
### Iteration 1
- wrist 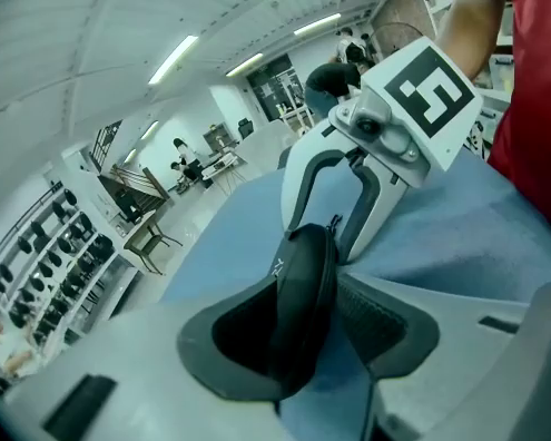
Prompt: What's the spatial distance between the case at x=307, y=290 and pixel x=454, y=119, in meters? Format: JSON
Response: {"value_m": 0.16}

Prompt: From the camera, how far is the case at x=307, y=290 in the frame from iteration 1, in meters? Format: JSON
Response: {"value_m": 0.12}

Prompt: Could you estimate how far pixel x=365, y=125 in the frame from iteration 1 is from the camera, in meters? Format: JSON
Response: {"value_m": 0.10}


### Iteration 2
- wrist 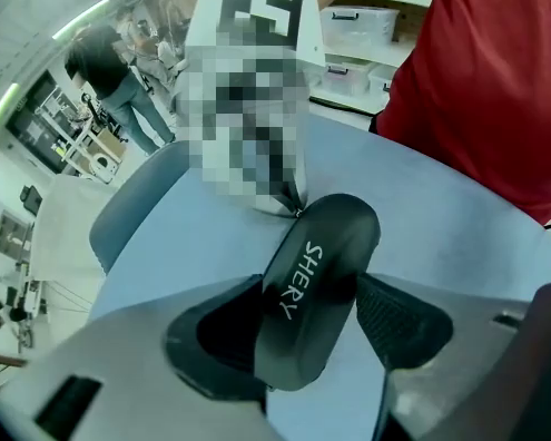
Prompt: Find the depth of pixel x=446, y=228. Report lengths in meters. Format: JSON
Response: {"value_m": 0.13}

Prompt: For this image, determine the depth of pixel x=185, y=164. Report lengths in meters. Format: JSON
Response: {"value_m": 0.28}

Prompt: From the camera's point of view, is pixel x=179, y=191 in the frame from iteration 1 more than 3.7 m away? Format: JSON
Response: {"value": true}

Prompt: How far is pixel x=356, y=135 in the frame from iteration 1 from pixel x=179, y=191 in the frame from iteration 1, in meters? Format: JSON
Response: {"value_m": 5.97}

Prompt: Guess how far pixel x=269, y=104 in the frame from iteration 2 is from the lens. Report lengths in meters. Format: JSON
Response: {"value_m": 0.11}

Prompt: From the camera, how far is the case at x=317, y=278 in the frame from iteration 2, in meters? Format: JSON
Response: {"value_m": 0.11}

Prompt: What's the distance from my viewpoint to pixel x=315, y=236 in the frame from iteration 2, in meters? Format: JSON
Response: {"value_m": 0.11}

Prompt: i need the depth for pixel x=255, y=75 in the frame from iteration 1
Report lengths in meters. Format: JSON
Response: {"value_m": 4.51}

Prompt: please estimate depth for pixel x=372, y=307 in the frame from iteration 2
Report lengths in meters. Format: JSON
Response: {"value_m": 0.09}

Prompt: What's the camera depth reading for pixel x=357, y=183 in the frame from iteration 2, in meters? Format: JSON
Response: {"value_m": 0.19}

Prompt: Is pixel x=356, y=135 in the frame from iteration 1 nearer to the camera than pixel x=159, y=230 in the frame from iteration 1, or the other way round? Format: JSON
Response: {"value": "pixel x=356, y=135 in the frame from iteration 1"}

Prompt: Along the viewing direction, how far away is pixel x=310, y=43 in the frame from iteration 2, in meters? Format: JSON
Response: {"value_m": 0.07}

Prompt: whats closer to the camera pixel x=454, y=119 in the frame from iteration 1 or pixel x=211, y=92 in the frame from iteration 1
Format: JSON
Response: {"value": "pixel x=454, y=119 in the frame from iteration 1"}

